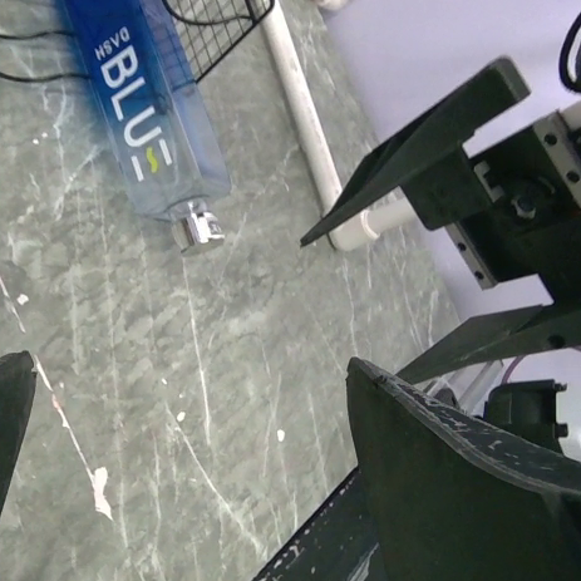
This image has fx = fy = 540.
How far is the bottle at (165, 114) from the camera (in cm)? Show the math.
Real span ≈ 7.4 cm
Edges: (108, 134), (203, 102)
Span in pixels = √((203 − 108)² + (134 − 102)²) = 100 px
Depth = focal length × real span / span in pixels = 540 × 7.4 / 100 = 40.0 cm
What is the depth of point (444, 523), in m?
0.09
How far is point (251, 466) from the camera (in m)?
0.44
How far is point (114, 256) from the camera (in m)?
0.41
